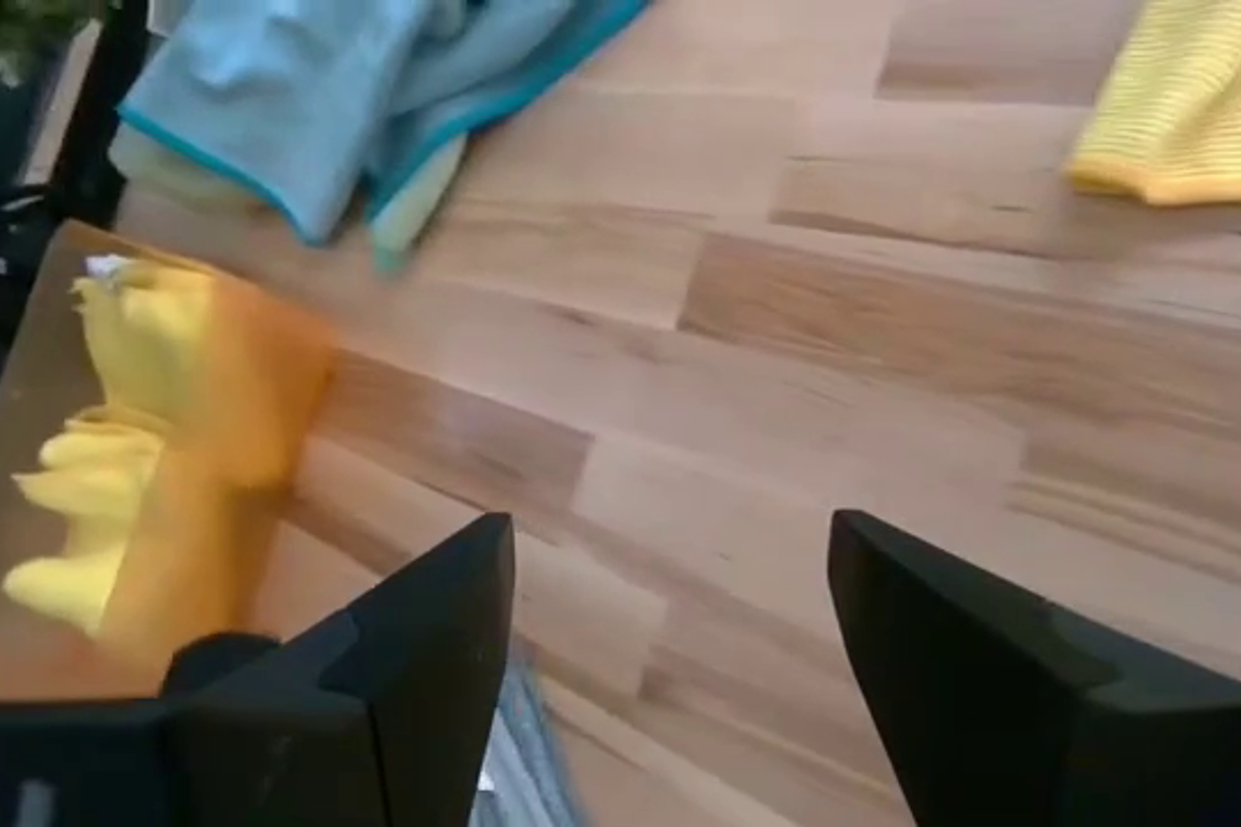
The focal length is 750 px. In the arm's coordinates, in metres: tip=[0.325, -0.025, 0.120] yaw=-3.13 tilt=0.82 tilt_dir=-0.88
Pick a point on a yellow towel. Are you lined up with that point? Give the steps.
Yellow towel: at (1209, 127)
Spot straight below the gripper: (897, 569)
Error right in the picture ≈ 0.088 m
Error up in the picture ≈ 0.109 m
Picture right, in the arm's axes = (cos(yaw), sin(yaw)) = (cos(-3.13), sin(-3.13)) = (-1.000, -0.012)
Picture up, in the arm's axes = (-sin(yaw), cos(yaw)) = (0.012, -1.000)
Move = error right * picture right + error up * picture up = 0.088 * (-1.000, -0.012) + 0.109 * (0.012, -1.000) = (-0.087, -0.110) m
Target = tip + move = (0.325, -0.025) + (-0.087, -0.110) = (0.238, -0.135) m
Length of the move = sqrt((-0.087)^2 + (-0.110)^2) = 0.140 m
Lined up (within 0.02 m)? 0.140 >= 0.02, so no
